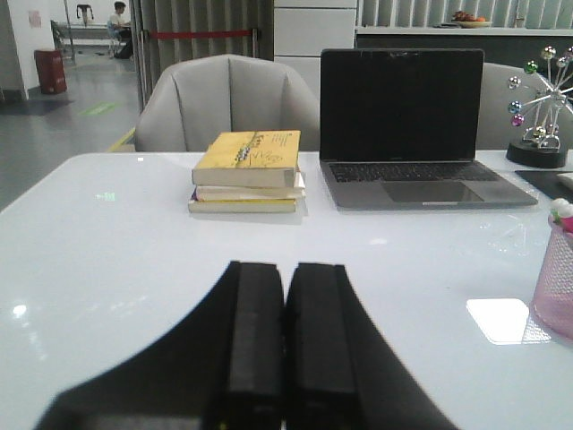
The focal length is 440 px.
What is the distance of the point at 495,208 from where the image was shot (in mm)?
657

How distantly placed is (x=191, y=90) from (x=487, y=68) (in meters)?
0.76

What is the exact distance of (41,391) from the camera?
0.33m

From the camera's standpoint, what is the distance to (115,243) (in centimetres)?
54.2

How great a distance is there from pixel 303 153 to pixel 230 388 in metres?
0.84

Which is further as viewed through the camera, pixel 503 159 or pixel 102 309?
pixel 503 159

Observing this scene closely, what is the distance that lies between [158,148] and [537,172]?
2.648 feet

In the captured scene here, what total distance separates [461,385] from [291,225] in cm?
30.5

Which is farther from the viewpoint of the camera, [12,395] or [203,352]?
[12,395]

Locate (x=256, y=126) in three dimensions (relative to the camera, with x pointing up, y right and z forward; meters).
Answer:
(0.182, -0.082, 1.173)

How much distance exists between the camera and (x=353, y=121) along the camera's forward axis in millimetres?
818

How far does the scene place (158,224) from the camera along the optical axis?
0.59m

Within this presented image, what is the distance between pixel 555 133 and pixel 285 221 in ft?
1.98

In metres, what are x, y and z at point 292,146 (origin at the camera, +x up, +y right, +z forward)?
(0.078, 0.008, 0.703)

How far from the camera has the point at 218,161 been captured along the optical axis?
64.3 cm

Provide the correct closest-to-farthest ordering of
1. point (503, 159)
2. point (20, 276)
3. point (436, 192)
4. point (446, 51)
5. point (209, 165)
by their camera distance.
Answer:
point (20, 276)
point (209, 165)
point (436, 192)
point (446, 51)
point (503, 159)

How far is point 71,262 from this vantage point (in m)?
0.50

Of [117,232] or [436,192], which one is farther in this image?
[436,192]

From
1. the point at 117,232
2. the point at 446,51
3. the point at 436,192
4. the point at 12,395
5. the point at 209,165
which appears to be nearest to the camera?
the point at 12,395

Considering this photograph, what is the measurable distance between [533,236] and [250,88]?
2.612 ft

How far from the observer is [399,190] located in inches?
27.30

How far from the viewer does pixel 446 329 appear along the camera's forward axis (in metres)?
0.40

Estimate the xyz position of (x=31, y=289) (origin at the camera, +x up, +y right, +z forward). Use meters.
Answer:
(-0.096, -0.259, 0.450)
